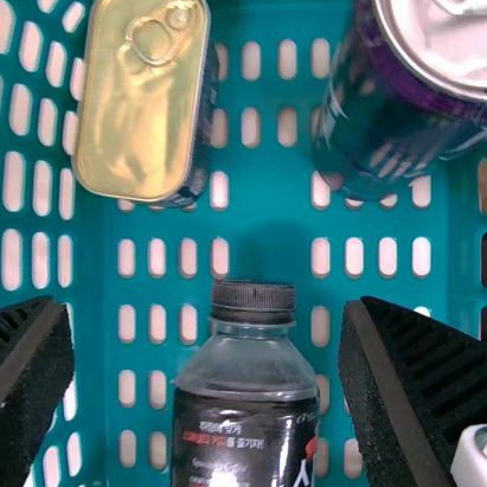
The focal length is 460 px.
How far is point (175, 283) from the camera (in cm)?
26.2
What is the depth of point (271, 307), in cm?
20.3
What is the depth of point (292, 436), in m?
0.189
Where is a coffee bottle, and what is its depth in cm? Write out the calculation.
Position in the image: (242, 465)
Opposite edges: (172, 418), (317, 422)
Span in pixels = sqrt((317 - 172)**2 + (422 - 418)**2) = 145 px
Physical span ~ 6.2 cm
Distance = focal length * physical span / span in pixels = 460 * 6.2 / 145 = 19.7 cm
